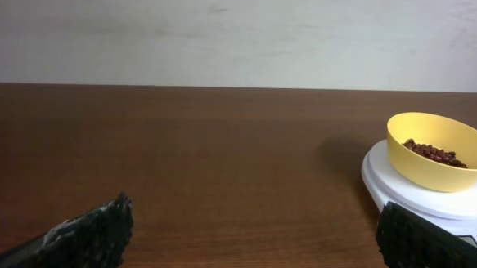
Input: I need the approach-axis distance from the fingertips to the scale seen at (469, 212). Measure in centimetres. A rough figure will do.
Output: The scale seen at (469, 212): 14 centimetres.
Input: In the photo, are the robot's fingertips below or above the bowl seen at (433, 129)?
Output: The robot's fingertips appear below the bowl seen at (433, 129) in the photo.
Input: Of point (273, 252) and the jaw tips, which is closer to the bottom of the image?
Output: Point (273, 252) is nearer the bottom of the image than the jaw tips.
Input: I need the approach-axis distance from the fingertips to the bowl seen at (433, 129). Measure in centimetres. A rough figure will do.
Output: The bowl seen at (433, 129): 25 centimetres.
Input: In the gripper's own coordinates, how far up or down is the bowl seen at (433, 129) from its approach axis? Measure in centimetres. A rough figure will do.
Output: The up/down move of the end effector in its own frame that lines it up with the bowl seen at (433, 129) is 10 centimetres down.
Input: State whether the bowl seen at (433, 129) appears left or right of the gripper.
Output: Right!
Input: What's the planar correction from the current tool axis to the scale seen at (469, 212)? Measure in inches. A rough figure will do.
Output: Move the gripper 9 inches right and 6 inches down.
